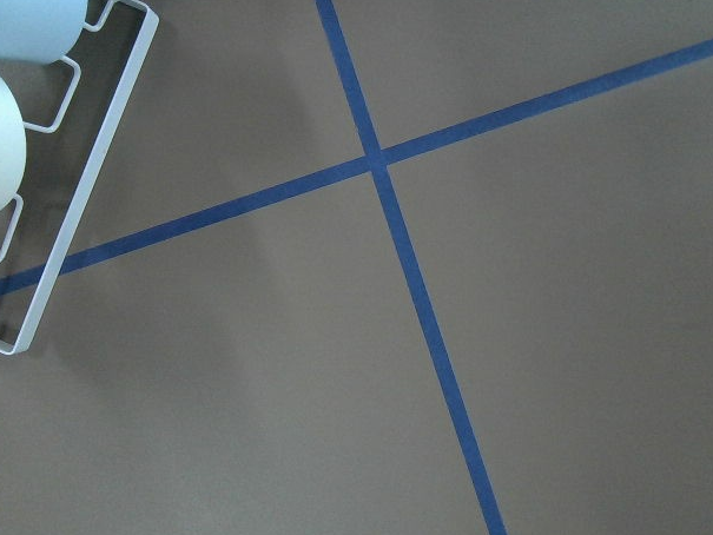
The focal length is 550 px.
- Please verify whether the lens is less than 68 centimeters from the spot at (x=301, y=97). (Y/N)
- Y
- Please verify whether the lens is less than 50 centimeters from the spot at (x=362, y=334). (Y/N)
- Y
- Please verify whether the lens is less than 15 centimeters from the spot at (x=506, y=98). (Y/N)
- N
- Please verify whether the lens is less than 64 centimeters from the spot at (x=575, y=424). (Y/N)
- Y
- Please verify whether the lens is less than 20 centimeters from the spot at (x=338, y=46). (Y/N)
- N
